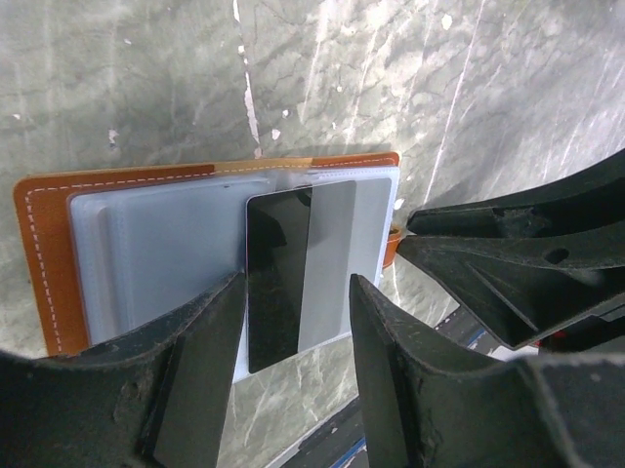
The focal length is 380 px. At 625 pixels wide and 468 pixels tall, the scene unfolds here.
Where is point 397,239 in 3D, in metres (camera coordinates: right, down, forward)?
(0.050, 0.002, 0.222)

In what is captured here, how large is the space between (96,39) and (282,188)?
2.94 inches

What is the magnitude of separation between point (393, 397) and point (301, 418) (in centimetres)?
18.4

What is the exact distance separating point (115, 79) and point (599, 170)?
0.658 feet

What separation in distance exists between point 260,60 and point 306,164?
4.5 centimetres

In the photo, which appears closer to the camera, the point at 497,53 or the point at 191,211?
the point at 191,211

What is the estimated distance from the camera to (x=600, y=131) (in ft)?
1.314

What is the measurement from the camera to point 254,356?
173 mm

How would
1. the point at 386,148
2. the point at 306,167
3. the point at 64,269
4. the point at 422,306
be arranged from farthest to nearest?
the point at 422,306
the point at 386,148
the point at 306,167
the point at 64,269

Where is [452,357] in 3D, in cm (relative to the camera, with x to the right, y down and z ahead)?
(2.6, 2.3, 7.1)

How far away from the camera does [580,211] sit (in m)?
0.179

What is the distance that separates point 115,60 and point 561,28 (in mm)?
294

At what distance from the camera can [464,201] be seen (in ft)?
0.877

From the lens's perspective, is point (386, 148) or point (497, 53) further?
point (497, 53)

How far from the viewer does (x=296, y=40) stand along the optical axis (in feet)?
0.460

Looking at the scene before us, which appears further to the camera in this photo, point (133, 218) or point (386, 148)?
point (386, 148)

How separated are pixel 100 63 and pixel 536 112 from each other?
298mm

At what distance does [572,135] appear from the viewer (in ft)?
1.166

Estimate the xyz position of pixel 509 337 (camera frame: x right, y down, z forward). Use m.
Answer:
(0.103, 0.053, 0.198)

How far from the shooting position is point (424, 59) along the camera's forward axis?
0.616 ft

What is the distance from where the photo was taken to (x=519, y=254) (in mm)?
168

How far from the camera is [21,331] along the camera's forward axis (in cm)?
11.8

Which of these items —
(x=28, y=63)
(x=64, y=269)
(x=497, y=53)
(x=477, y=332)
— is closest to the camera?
(x=28, y=63)
